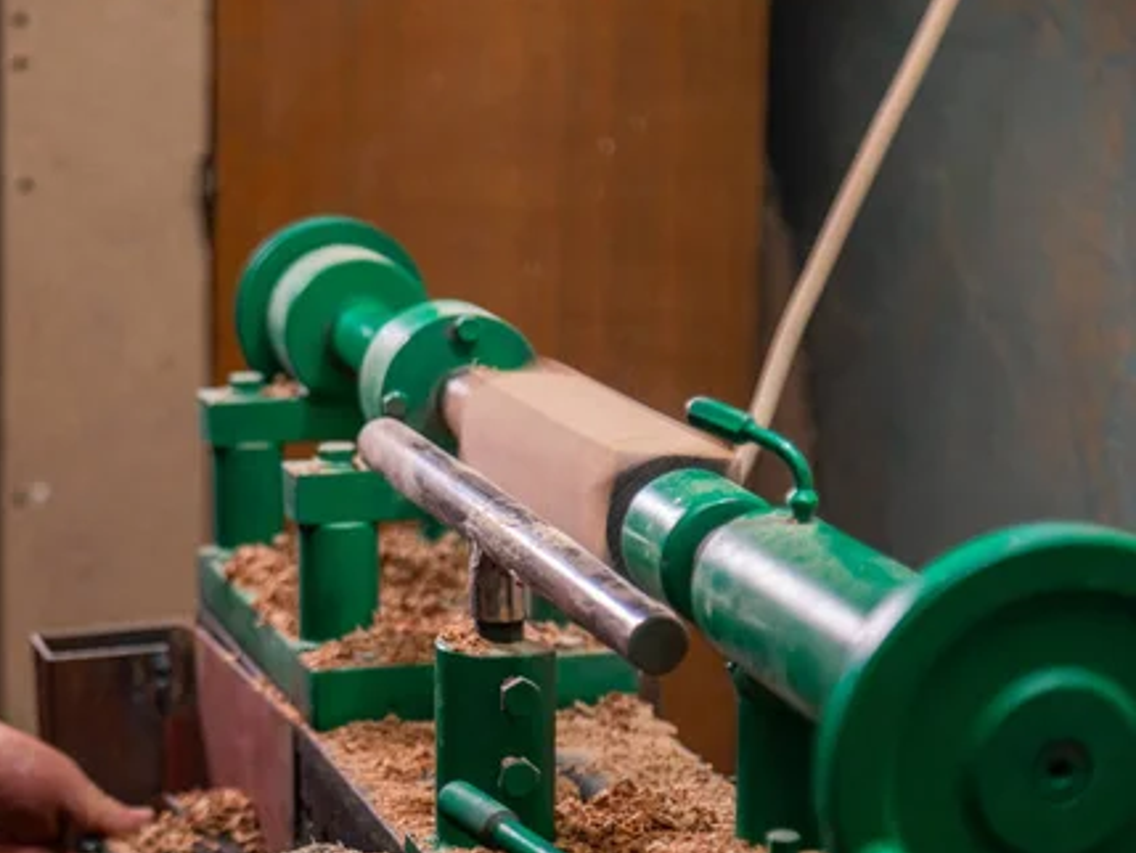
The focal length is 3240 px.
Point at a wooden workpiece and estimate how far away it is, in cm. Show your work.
Pixel: (570, 443)
Edges: (448, 414), (724, 467)
Size in the image = √((724 − 448)² + (467 − 414)²) = 281 px
Actual size ≈ 17.9 cm
Distance from the camera = focal length × actual size ÷ size in the image = 3240 × 17.9 ÷ 281 = 206.4 cm
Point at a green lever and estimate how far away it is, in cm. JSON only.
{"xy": [525, 846], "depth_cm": 183.0}
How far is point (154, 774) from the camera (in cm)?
266.8
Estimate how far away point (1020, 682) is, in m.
1.63
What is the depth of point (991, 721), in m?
1.62
